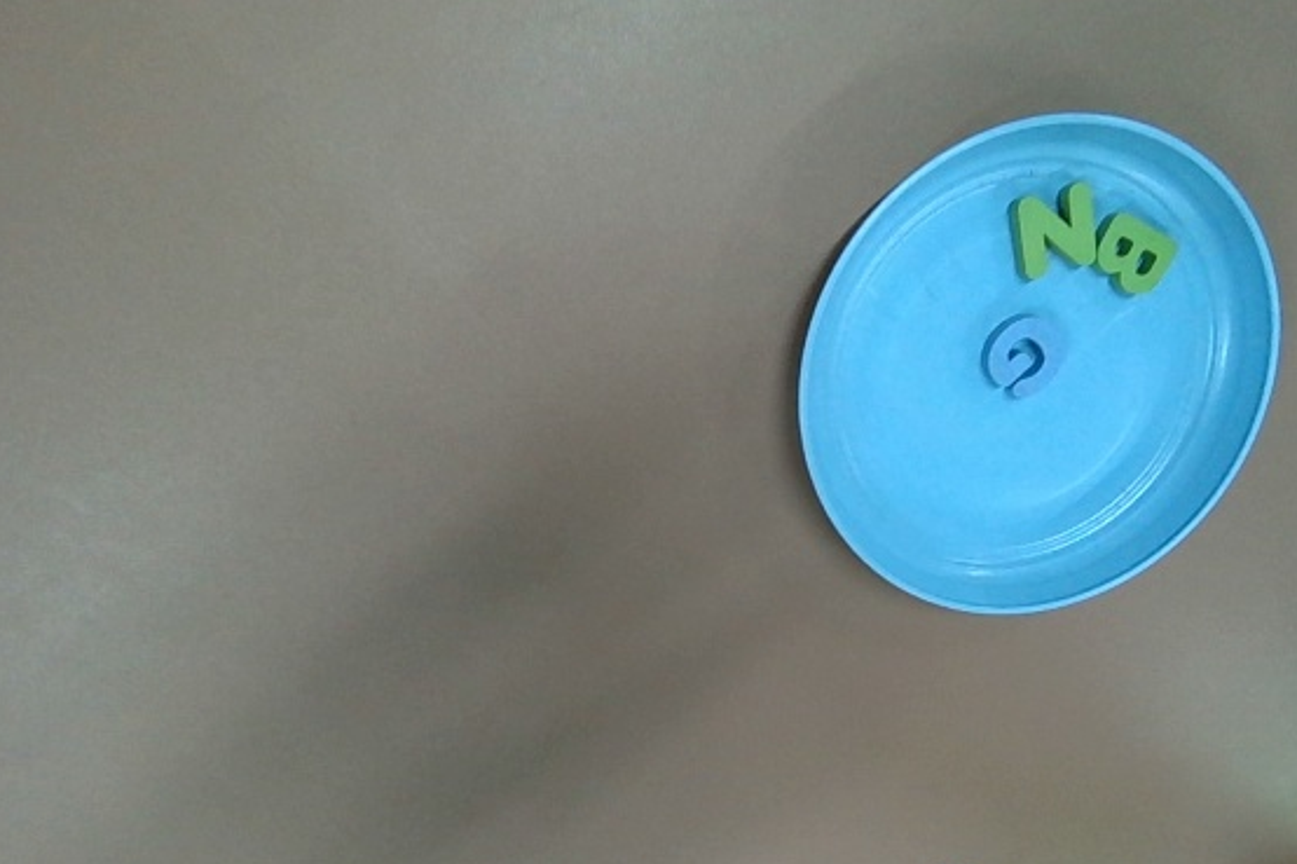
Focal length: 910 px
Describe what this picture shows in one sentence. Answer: A round blue dish holding two green letters and one bluish letter-shaped piece sits on a plain brownish-grey surface.
Check whether the width of the blue plate seen at (956, 497) is under 45 cm. (yes/no) Answer: yes
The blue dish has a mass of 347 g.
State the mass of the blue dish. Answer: 347 g
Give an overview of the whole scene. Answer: A shallow blue dish with a raised rim rests on the right side of a plain brownish-grey surface. Inside it are two green letters, which look like an N and a B, and a bluish-purple curved piece that looks like a G. The rest of the surface is empty, with some soft shadows across it.
What's the distance from my viewpoint to the blue plate seen at (956, 497)? Round it. Reply in plain English. Answer: The distance from the camera to the blue plate seen at (956, 497) comes out to 39 cm.
